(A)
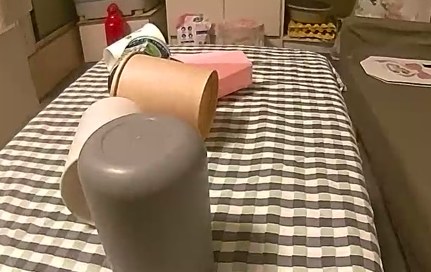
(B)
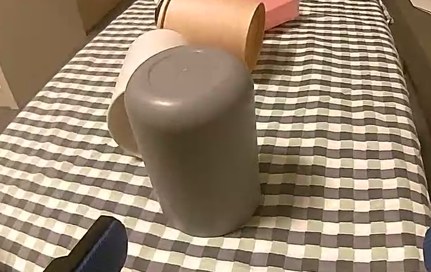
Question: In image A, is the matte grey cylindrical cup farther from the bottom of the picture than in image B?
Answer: No

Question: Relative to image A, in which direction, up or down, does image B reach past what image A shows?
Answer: Down

